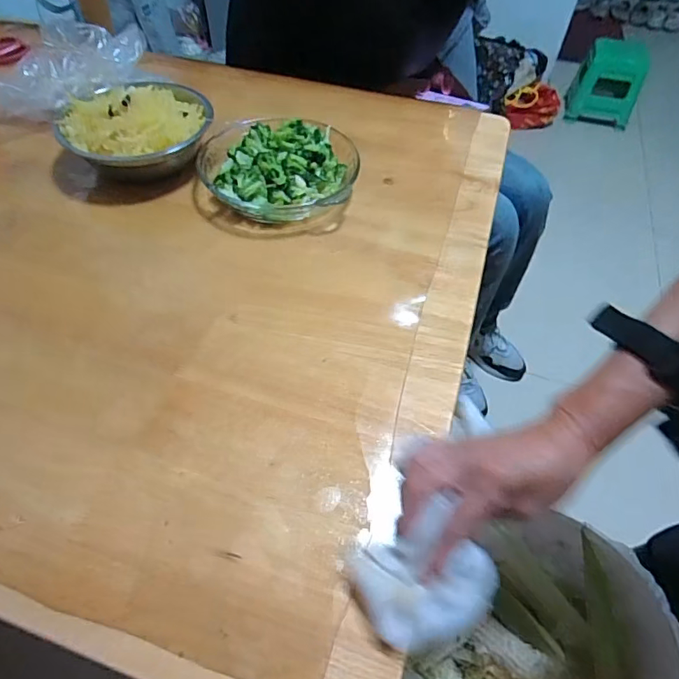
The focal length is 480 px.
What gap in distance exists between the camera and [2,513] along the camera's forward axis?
1.123ft

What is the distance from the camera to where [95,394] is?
407 millimetres

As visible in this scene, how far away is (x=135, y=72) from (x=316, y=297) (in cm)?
48.1

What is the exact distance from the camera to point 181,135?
579 mm

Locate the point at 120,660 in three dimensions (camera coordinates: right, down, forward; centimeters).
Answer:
(-13.7, 20.1, 29.7)

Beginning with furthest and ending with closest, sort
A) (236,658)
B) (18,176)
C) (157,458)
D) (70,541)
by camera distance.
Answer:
(18,176)
(157,458)
(70,541)
(236,658)

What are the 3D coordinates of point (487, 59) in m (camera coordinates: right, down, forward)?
(0.583, -1.102, 1.906)

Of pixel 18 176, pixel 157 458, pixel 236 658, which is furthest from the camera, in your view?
pixel 18 176

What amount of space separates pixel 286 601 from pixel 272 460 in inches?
4.01

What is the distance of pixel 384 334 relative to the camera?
0.469 metres

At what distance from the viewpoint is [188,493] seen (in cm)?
35.9

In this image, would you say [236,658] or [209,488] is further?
[209,488]

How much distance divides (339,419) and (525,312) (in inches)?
76.23

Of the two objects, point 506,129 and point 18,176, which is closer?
point 18,176

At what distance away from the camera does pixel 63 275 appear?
496 millimetres

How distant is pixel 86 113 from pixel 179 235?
0.210m

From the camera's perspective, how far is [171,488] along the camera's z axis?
35.9 centimetres

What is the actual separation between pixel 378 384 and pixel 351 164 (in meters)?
0.309

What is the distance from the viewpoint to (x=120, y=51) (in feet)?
2.240

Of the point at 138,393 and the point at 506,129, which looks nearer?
the point at 138,393

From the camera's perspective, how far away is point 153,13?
1.542m

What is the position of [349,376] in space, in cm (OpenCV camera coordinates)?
(0.9, 3.3, 43.6)

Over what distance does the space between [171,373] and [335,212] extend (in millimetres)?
280
